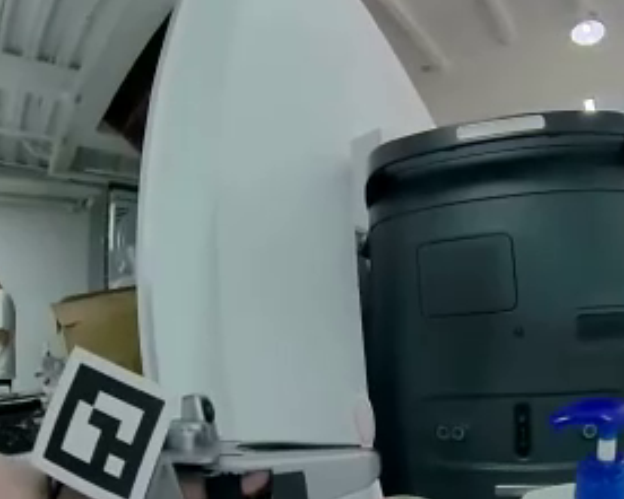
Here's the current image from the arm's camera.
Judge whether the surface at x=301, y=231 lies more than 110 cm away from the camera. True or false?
false
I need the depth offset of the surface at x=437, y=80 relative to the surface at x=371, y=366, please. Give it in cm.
547 cm
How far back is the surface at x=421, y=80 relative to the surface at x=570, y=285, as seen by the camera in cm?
582 cm
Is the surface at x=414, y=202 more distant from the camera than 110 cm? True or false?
false
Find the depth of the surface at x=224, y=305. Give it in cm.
38 cm
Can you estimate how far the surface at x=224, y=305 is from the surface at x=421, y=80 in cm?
701 cm
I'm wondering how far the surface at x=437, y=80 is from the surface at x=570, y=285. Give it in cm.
676 cm
